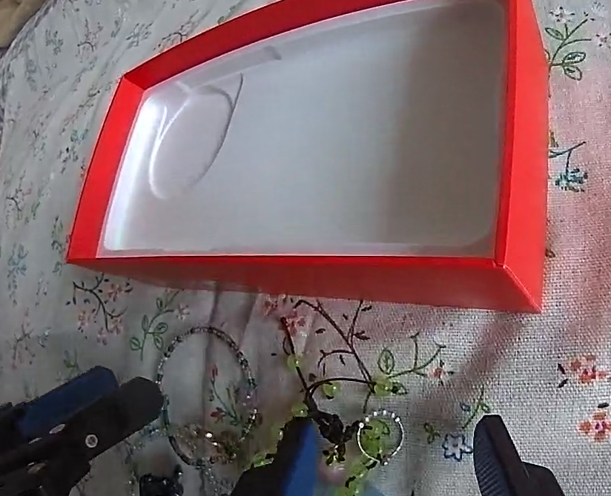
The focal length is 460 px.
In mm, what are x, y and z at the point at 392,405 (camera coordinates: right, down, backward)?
(27, 50, -138)

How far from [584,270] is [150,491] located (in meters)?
0.20

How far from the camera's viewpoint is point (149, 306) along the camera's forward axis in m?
0.23

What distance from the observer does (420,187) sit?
0.372 feet

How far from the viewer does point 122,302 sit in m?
0.24

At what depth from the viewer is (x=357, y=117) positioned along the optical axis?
0.439 feet

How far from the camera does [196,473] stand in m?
0.18

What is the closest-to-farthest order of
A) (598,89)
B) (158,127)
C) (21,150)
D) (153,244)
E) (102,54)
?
1. (598,89)
2. (153,244)
3. (158,127)
4. (102,54)
5. (21,150)

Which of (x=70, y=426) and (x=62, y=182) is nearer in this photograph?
(x=70, y=426)

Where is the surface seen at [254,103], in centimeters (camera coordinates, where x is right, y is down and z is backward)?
(-2.0, -5.4, -16.5)

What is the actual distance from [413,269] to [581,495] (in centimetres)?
8.6

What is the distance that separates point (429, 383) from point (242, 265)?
0.07 metres

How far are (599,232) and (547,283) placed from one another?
0.02m

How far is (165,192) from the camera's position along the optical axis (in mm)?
187

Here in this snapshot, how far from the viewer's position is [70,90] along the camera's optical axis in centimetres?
40.2

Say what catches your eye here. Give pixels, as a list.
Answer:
- yellow-green bead bracelet (386, 387)
- open red box (314, 276)

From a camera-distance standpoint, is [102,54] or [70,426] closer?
[70,426]

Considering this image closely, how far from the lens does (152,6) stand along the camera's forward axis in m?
0.38
